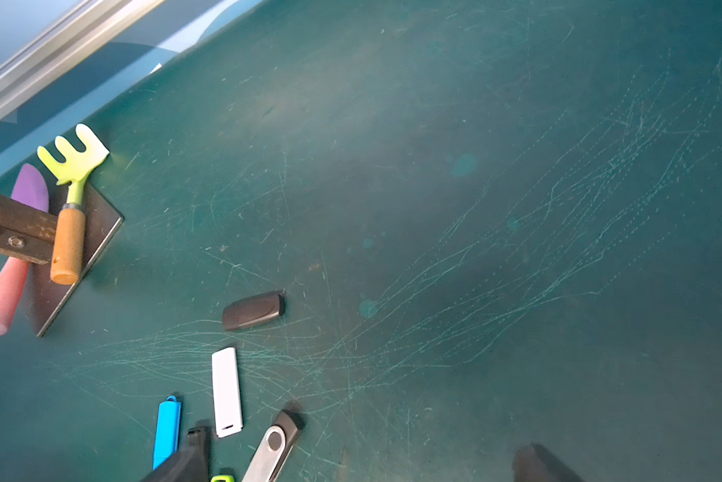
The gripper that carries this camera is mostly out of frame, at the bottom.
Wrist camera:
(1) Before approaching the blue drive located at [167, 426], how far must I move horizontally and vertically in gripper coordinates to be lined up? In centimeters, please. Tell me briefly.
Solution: Shift 14.3cm to the left and 12.7cm down.
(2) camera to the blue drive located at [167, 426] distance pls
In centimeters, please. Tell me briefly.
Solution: Close to 26.8cm.
